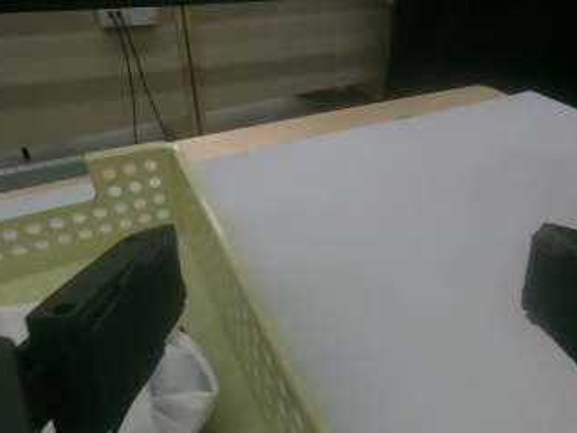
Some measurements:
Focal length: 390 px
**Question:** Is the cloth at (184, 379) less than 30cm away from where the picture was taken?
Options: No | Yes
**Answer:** Yes

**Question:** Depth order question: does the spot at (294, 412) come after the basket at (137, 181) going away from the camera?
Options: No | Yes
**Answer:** No

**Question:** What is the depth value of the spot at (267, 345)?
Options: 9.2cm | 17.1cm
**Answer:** 17.1cm

